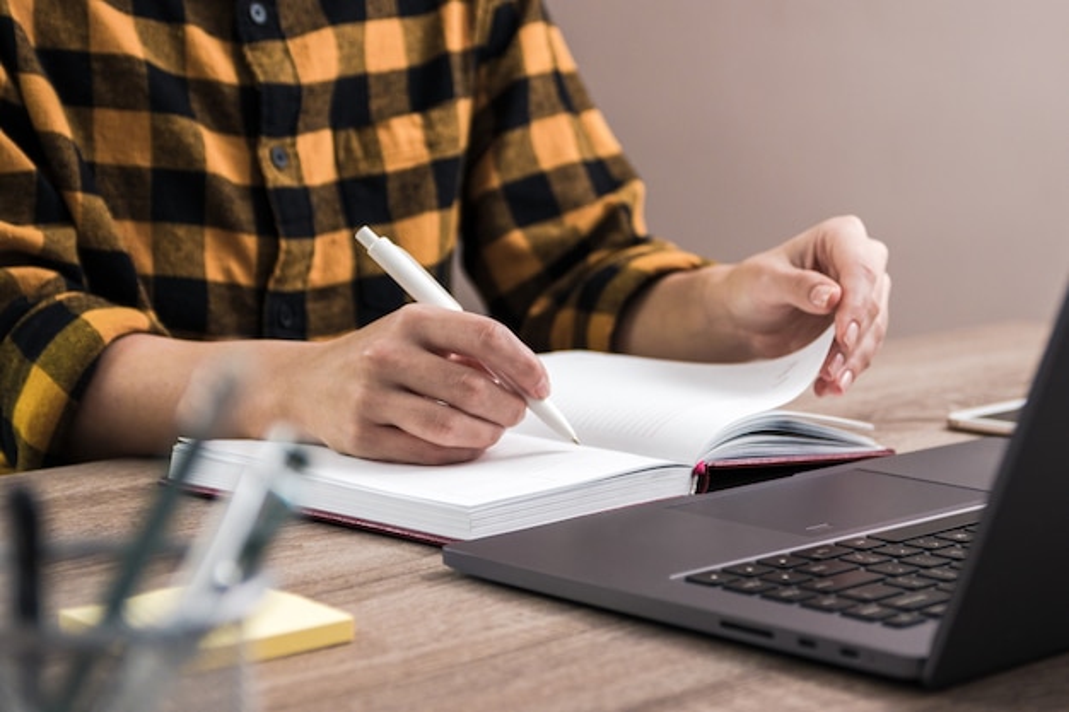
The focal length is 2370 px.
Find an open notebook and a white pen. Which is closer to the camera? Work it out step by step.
Open notebook: at (596, 475), depth ≈ 97.5 cm
White pen: at (444, 301), depth ≈ 109.5 cm
Depths: 97.5 < 109.5
Closer: open notebook
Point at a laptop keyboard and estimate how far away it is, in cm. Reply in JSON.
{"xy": [861, 572], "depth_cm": 84.4}
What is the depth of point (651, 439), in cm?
107.6
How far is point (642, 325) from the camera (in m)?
1.41
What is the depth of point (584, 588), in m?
0.85
